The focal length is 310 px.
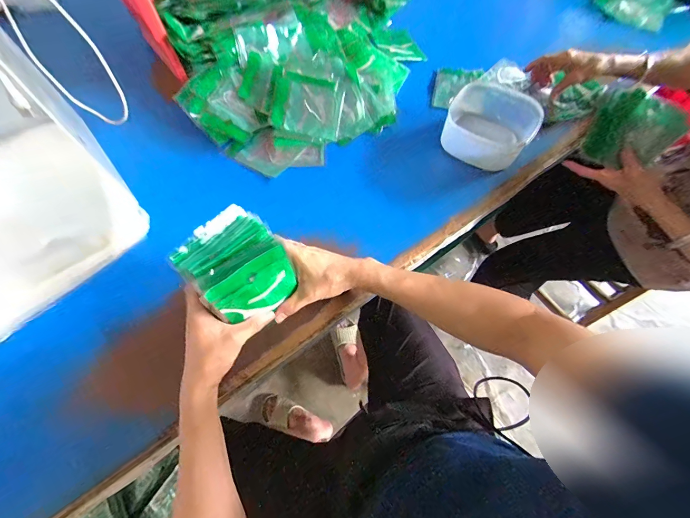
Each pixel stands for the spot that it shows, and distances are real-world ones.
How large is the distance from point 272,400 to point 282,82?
0.963 meters

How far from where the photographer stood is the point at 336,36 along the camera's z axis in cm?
75.3

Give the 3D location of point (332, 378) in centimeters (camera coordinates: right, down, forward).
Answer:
(-4.6, 42.3, 109.6)

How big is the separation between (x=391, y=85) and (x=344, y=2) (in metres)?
0.335

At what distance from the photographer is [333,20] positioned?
0.773 m

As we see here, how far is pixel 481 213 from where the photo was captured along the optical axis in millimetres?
579

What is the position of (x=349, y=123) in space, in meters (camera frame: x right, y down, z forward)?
(0.009, -0.277, 0.635)

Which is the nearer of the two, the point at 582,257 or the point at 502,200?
the point at 502,200

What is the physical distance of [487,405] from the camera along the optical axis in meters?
0.542

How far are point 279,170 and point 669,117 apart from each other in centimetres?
69.8

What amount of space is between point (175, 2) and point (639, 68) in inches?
41.82

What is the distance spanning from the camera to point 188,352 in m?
0.386

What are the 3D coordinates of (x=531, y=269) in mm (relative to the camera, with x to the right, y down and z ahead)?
(562, 31, 937)

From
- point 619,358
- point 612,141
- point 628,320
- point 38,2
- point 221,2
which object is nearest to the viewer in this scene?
point 619,358

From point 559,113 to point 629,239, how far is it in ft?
0.998

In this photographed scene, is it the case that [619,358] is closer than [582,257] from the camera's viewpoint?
Yes

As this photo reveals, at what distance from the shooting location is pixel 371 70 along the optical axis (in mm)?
674

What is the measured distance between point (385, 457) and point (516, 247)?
28.98 inches

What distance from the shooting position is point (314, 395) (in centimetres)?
108.0

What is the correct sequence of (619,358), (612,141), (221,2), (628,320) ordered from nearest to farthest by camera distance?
(619,358) < (612,141) < (221,2) < (628,320)

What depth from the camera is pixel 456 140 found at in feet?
1.908

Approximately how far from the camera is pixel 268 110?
62.4cm

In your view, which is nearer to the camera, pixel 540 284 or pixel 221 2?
pixel 221 2
